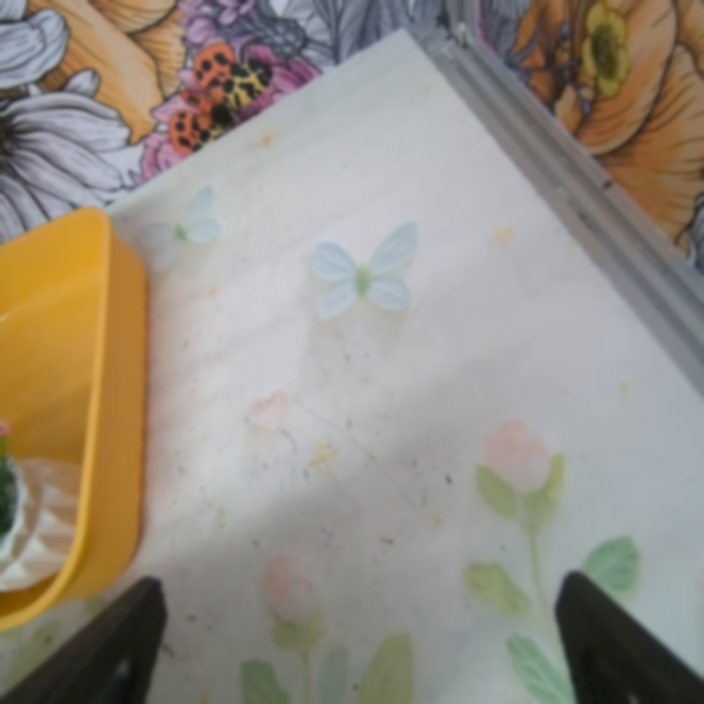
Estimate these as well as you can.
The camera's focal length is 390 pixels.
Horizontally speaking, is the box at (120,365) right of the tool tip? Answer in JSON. {"result": false}
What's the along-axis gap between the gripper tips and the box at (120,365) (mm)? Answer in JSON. {"result_mm": 245}
